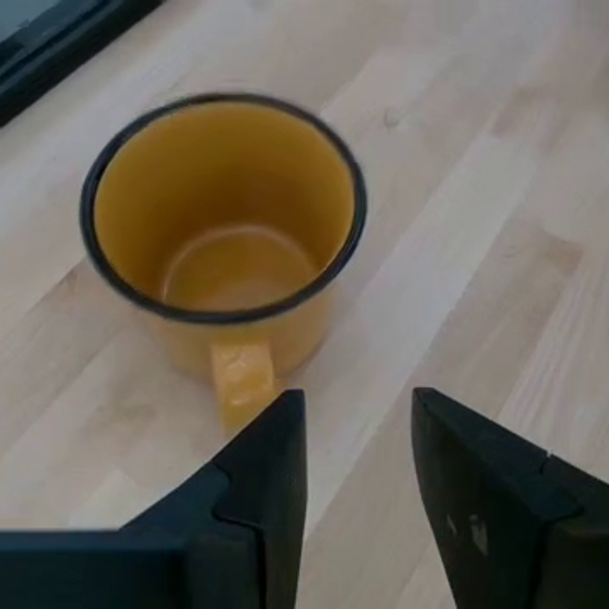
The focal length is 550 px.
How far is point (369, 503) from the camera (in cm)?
25.9
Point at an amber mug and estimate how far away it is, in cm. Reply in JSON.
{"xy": [225, 200], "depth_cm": 29.1}
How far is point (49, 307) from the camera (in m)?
0.300
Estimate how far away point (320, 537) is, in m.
0.252
